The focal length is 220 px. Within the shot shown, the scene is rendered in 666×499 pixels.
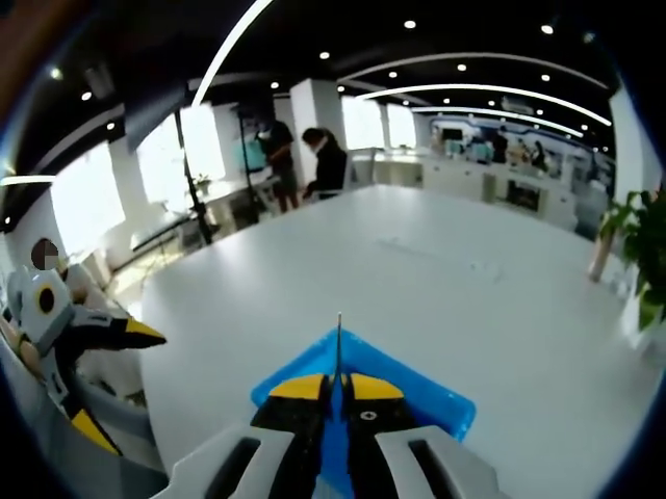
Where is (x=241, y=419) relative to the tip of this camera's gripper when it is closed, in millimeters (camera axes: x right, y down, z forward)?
(-110, 111, 62)

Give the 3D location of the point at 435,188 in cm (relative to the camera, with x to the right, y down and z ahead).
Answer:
(116.2, -90.1, 227.4)

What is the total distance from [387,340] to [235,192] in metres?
1.990

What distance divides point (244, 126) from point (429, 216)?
1698mm

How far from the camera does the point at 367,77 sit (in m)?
3.090

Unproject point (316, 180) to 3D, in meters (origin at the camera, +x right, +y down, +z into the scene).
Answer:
(-0.156, -0.706, 1.719)

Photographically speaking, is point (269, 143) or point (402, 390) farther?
point (269, 143)

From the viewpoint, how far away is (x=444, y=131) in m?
3.690

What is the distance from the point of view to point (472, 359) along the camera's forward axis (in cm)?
22.1

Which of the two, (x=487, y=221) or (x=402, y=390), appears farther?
(x=487, y=221)

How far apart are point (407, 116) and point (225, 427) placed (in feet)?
22.011

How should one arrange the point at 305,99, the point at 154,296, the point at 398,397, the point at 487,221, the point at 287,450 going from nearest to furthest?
the point at 287,450 → the point at 398,397 → the point at 154,296 → the point at 487,221 → the point at 305,99

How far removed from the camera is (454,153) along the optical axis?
381.8 centimetres

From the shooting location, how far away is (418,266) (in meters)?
0.417

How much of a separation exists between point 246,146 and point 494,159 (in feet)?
14.924

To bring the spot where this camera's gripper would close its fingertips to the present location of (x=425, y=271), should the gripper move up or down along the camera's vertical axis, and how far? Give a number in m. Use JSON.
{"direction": "up", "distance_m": 0.050}

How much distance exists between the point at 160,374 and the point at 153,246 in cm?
413.9

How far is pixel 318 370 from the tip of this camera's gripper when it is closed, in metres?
0.114

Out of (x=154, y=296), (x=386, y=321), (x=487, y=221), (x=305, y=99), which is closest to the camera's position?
(x=386, y=321)

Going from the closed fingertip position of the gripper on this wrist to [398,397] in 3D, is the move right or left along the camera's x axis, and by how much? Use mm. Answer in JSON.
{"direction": "right", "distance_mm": 23}

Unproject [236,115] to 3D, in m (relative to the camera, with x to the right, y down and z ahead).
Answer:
(-0.830, -1.259, 1.395)

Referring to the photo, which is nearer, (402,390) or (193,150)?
(402,390)

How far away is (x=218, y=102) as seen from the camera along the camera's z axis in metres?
2.766

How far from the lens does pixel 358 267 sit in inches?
17.17

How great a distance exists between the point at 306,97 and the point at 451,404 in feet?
13.335

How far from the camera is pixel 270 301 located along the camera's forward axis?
0.371m

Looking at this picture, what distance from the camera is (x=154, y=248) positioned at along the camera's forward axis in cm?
301.4
